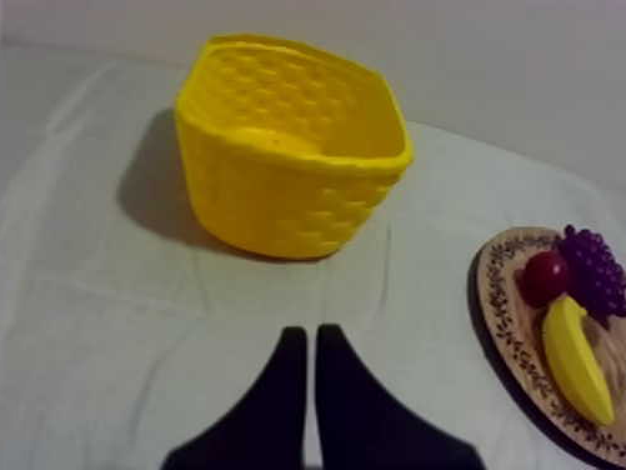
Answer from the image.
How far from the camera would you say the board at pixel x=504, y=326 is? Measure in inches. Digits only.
16.0

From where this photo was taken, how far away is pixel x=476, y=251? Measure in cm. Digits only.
50.2

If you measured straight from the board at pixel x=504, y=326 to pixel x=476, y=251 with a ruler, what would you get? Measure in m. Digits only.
0.116

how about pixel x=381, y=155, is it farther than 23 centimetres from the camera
yes

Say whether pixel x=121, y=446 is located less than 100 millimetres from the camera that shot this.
no

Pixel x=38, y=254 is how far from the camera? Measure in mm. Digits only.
339

